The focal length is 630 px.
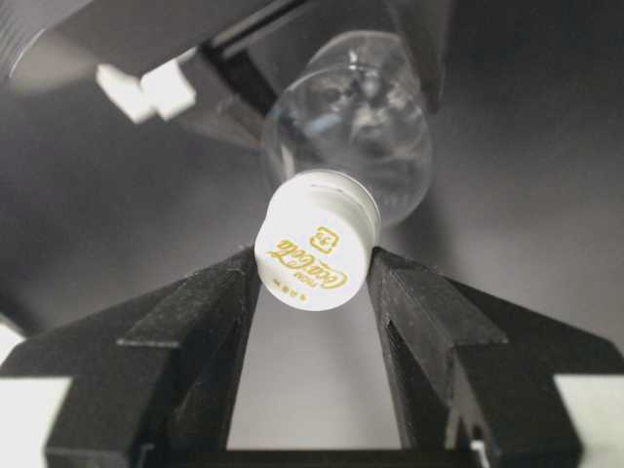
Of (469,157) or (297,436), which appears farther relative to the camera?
(297,436)

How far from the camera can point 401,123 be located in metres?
0.204

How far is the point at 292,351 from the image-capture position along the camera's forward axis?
0.400m

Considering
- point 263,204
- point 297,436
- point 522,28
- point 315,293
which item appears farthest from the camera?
point 297,436

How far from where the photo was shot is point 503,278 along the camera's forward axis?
0.355 meters

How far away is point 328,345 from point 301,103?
217mm

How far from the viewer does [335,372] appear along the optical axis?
0.403 metres

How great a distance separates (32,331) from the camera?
0.424 meters

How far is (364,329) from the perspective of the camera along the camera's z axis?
38.4cm

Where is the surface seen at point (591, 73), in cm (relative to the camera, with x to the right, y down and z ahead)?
(13.4, -8.0, 29.9)

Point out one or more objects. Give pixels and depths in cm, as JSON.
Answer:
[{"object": "cap", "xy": [315, 255], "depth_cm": 15.1}]

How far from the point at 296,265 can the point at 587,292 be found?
25.4 centimetres

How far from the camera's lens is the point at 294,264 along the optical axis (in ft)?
0.503

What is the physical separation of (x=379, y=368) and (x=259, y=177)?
0.468 feet

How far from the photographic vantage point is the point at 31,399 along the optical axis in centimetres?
7.9

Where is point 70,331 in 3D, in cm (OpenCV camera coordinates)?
(-3.5, 1.3, 9.4)

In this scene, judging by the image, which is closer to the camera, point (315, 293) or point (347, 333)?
point (315, 293)

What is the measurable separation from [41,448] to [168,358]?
1.9 centimetres
